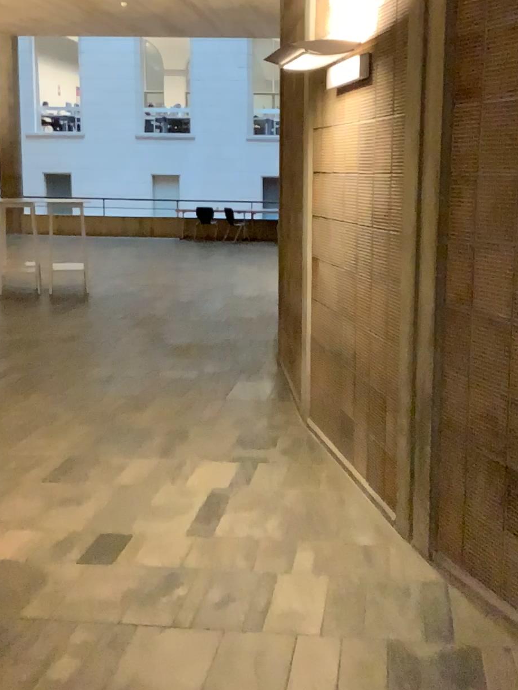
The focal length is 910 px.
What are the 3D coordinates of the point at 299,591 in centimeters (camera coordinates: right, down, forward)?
(15, 92, 344)

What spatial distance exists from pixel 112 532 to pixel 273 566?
2.48ft

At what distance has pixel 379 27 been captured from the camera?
3896 millimetres

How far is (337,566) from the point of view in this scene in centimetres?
365

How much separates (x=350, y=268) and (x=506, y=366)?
1623 millimetres

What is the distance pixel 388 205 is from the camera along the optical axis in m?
4.01

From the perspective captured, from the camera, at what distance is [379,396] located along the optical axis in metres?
4.19

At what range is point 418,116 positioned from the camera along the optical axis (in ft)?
11.9

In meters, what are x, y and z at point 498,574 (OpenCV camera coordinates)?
(0.85, 0.82, 3.22)

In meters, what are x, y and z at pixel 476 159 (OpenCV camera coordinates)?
(0.79, -0.67, 3.20)

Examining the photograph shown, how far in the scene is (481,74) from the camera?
3143 millimetres

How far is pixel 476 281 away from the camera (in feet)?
10.7

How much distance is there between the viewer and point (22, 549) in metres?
3.80

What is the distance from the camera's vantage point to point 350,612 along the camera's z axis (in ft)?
10.7
